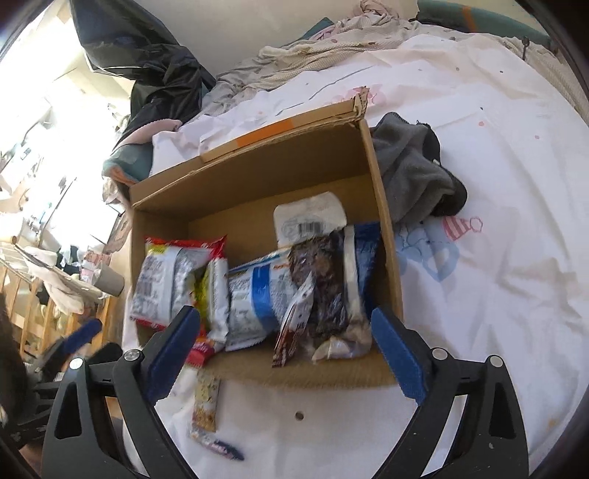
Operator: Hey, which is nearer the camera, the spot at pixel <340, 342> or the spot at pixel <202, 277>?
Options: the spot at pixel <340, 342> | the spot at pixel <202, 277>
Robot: the spot at pixel <340, 342>
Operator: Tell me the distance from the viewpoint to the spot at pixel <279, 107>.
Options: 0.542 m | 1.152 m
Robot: 0.542 m
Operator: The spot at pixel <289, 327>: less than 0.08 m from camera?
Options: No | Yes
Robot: No
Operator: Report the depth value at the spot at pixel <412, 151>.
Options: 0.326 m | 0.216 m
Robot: 0.216 m
